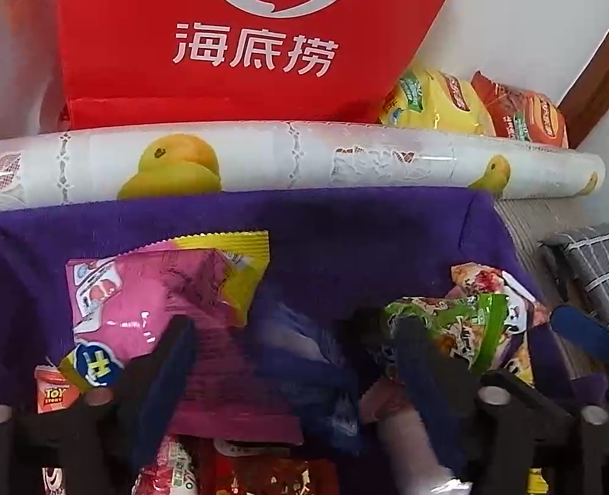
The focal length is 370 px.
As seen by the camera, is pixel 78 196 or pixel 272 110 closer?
pixel 78 196

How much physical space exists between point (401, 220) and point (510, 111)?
266 mm

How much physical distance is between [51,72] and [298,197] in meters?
0.18

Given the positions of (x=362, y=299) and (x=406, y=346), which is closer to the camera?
(x=406, y=346)

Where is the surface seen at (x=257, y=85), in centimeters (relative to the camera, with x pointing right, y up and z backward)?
(-2.9, 9.9, -21.3)

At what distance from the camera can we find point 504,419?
0.224 ft

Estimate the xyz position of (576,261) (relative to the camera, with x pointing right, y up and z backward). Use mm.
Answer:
(252, -17, -279)

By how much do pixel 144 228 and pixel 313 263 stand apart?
0.10 metres

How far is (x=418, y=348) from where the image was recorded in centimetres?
10.1

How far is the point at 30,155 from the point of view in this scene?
0.14 metres

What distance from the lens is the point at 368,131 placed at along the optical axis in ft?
0.73

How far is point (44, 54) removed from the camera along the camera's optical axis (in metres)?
0.17

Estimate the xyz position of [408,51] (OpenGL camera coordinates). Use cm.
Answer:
(7.1, 13.0, -21.9)

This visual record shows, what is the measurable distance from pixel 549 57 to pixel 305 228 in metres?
0.48

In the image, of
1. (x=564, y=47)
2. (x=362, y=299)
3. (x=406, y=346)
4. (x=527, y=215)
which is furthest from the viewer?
(x=564, y=47)

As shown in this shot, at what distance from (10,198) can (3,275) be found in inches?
1.49

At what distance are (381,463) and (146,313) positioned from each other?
138 mm

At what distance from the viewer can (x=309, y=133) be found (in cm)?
20.3

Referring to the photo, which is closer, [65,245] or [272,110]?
[65,245]

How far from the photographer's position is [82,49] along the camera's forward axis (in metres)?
0.15

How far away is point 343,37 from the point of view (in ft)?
0.64

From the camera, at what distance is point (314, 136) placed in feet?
0.67

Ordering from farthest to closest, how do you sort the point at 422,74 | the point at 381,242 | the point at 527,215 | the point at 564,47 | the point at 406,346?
1. the point at 564,47
2. the point at 527,215
3. the point at 422,74
4. the point at 381,242
5. the point at 406,346
